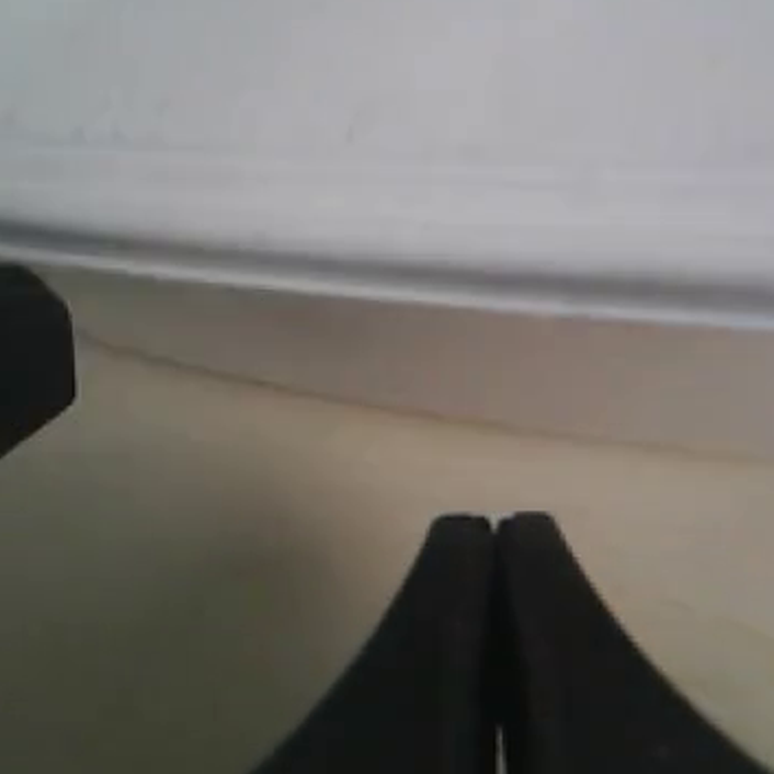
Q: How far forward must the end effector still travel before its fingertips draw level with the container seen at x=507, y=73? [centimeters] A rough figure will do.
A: The remaining forward travel before the fingers are even with the container seen at x=507, y=73 is 4 centimeters.
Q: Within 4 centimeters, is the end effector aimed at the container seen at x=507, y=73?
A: no
